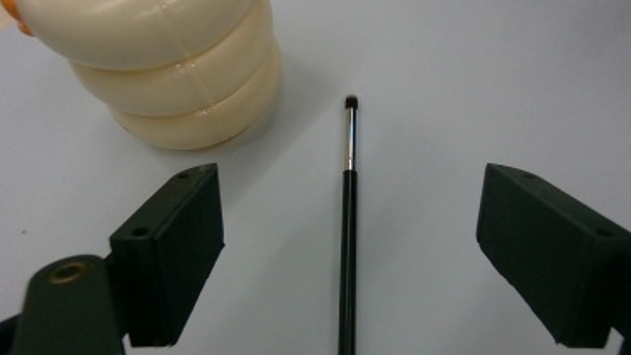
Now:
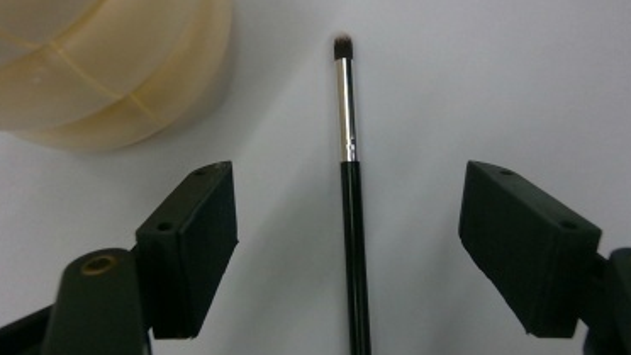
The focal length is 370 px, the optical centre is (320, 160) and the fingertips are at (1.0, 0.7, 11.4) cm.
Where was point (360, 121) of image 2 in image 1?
[360, 148]
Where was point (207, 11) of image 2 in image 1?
[267, 67]
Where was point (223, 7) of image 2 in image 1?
[275, 70]
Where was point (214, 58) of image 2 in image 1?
[266, 99]
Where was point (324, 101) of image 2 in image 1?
[335, 134]
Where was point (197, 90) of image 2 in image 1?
[251, 117]
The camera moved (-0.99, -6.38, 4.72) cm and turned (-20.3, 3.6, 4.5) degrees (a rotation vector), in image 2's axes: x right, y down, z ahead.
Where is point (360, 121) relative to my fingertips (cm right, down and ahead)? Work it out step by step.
In image 1: (360, 148)
Lens distortion: small
With the camera's turn undone = (360, 148) rotated by (20.3, -3.6, -4.5) degrees = (332, 7)
Disparity in y = 7 - 121 = -114 px
Pixels from centre = 7 - 160 = -153 px
Depth = (focal length * move down - pixels from centre * move ahead) / disparity = (370 * (-6.38) - (-153) * 4.72) / (-114) = (-2360.6 - (-722.16)) / (-114) = -1638.44 / (-114) = 14.4 cm
Right of the camera = (x - centre x) * depth / focal length = (360 - 320) * 14.4 / 370 = 1.6 cm
Down from the camera = (y - centre y) * depth / focal length = (121 - 160) * 14.4 / 370 = -1.5 cm
Offset = (right, down, depth) - fingertips = (1.6, -1.5, 14.4) - (1.0, 0.7, 11.4) = (0.6, -2.2, 3.0) cm
Between the fingers? no
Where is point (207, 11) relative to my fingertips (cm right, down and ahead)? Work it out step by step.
In image 1: (267, 67)
Lens distortion: small
With the camera's turn undone = (267, 67) rotated by (20.3, -3.6, -4.5) degrees = (217, -89)
Disparity in y = -89 - 11 = -100 px
Pixels from centre = -89 - 160 = -249 px
Depth = (focal length * move down - pixels from centre * move ahead) / disparity = (370 * (-6.38) - (-249) * 4.72) / (-100) = (-2360.6 - (-1175.28)) / (-100) = -1185.32 / (-100) = 11.9 cm
Right of the camera = (x - centre x) * depth / focal length = (207 - 320) * 11.9 / 370 = -3.6 cm
Down from the camera = (y - centre y) * depth / focal length = (11 - 160) * 11.9 / 370 = -4.8 cm
Offset = (right, down, depth) - fingertips = (-3.6, -4.8, 11.9) - (1.0, 0.7, 11.4) = (-4.6, -5.5, 0.5) cm
Between the fingers? no
